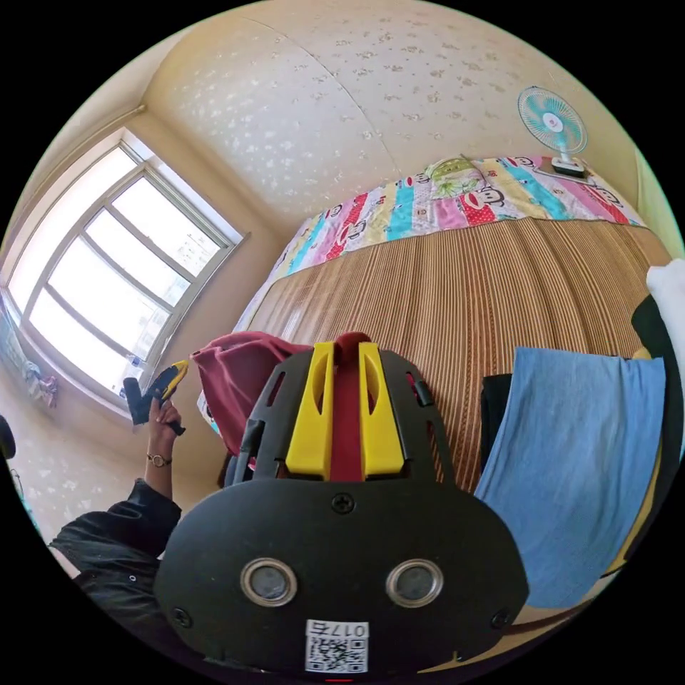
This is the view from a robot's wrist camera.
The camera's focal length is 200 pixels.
Q1. Is the surface at (312, 196) farther from the camera than the surface at (257, 250), or is it the other way around?
A1. The surface at (257, 250)

Q2. The surface at (307, 202) and the surface at (308, 340): which of them is farther from the lens?
A2. The surface at (307, 202)

Q3. distance camera the surface at (234, 241)
In m, please.
A3. 1.69 meters

Q4. For this image, determine the depth of the surface at (365, 178). In m, please.
A4. 1.19 meters

Q5. Along the viewing direction, how far away is the surface at (319, 185) (m)?
A5. 1.34 meters

Q6. Kindly provide the distance between the surface at (307, 202) and the surface at (365, 178). In m, please.
A6. 0.58 meters

